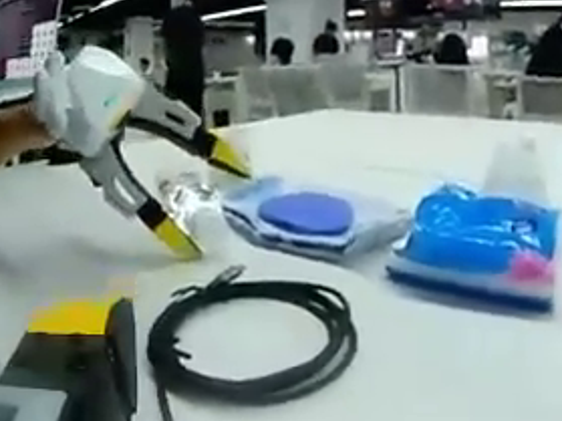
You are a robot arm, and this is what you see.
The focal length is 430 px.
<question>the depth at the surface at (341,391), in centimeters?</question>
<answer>~22.2 centimeters.</answer>
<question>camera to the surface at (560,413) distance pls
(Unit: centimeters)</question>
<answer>~16.8 centimeters.</answer>
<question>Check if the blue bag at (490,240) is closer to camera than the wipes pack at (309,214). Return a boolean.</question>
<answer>True</answer>
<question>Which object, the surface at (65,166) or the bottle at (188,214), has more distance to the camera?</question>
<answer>The surface at (65,166).</answer>
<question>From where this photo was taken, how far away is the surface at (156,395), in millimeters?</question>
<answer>~223 millimeters.</answer>
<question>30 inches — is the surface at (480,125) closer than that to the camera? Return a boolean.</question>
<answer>False</answer>
